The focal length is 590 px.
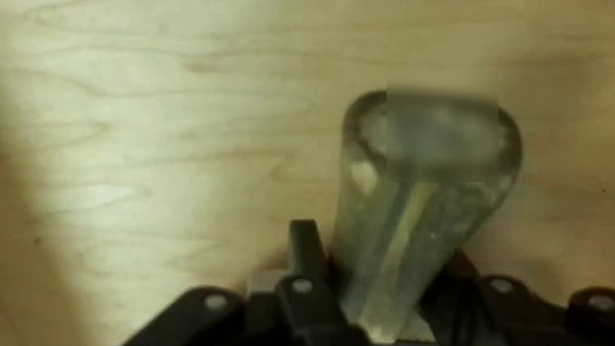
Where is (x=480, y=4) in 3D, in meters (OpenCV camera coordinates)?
(0.054, -0.053, 0.195)

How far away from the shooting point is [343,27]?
7.84 inches

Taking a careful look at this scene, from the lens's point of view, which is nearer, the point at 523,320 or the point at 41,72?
the point at 523,320

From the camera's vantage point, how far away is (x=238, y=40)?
0.660 ft

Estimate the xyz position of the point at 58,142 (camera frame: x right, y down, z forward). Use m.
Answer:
(-0.097, -0.012, 0.223)

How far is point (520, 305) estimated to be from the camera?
123 millimetres

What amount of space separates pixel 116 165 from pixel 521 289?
0.520ft

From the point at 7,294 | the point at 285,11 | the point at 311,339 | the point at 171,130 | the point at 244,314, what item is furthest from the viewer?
the point at 7,294

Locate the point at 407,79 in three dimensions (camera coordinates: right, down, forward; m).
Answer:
(0.034, -0.032, 0.209)

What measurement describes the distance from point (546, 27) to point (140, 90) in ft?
0.45

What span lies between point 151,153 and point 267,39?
6.5 centimetres

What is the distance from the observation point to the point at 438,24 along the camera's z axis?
199 millimetres

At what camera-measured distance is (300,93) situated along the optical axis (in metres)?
0.21

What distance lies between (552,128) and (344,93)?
7.5 cm

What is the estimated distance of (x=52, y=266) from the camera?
0.26 m

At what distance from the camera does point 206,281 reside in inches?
10.34

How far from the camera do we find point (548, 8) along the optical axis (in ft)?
0.64

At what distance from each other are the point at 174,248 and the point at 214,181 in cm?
4.0

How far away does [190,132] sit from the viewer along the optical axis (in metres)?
0.22

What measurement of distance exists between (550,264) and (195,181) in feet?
0.50

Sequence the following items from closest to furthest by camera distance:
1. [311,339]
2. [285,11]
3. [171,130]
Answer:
[311,339], [285,11], [171,130]

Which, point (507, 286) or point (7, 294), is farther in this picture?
point (7, 294)

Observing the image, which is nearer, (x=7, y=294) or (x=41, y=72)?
(x=41, y=72)
